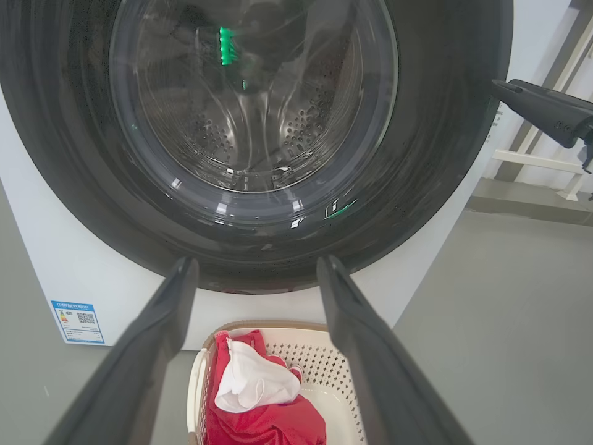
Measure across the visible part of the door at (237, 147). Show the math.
Physical span: about 48.9 cm
Edge pixels: (25, 147), (480, 147)
Apparent span = 480 - 25 = 455 px
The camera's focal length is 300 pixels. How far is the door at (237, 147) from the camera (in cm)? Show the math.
Distance from the camera = focal length * physical span / apparent span = 300 * 48.9 / 455 = 32.2 cm
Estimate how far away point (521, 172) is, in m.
1.56
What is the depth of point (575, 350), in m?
0.74
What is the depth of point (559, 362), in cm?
70.1
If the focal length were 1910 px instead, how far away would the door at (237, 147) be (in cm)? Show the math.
Distance from the camera = focal length * physical span / apparent span = 1910 * 48.9 / 455 = 205.3 cm
